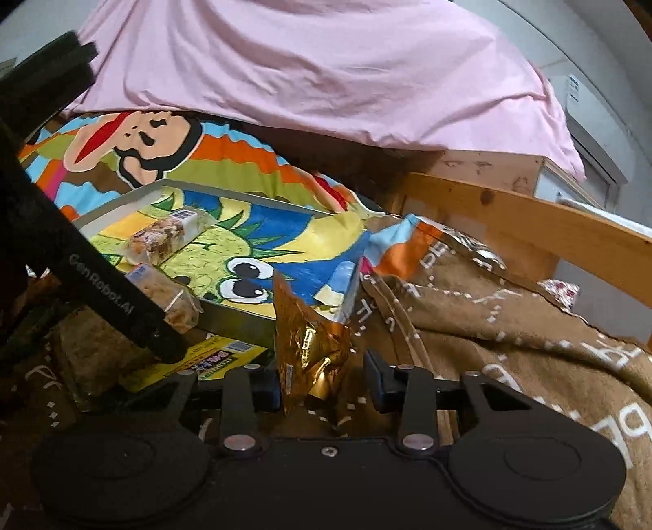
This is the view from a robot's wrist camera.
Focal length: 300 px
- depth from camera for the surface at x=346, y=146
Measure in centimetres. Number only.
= 83.7
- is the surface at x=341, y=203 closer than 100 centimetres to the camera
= Yes
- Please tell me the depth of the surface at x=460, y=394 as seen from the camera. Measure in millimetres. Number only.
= 81
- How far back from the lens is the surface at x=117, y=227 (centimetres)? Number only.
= 35.0
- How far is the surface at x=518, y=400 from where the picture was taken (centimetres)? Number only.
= 6.7
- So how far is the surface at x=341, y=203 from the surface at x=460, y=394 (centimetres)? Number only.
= 47.2
